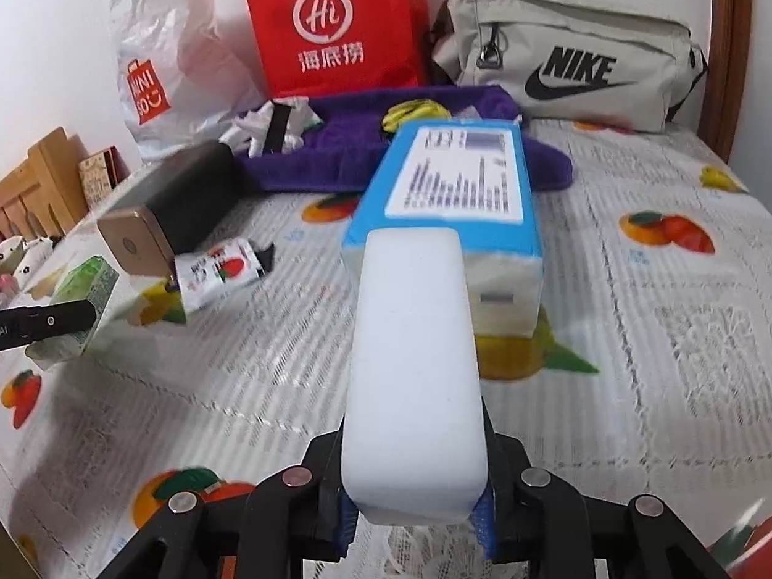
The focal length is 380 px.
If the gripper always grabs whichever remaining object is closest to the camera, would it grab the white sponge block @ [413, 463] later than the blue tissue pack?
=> No
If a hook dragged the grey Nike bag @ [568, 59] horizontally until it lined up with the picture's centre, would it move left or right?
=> Left
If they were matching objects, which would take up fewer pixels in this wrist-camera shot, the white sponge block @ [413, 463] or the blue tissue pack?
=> The blue tissue pack
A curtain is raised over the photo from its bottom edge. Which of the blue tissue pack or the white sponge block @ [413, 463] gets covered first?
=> The white sponge block
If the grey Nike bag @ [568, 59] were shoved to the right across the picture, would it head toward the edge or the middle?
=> The edge
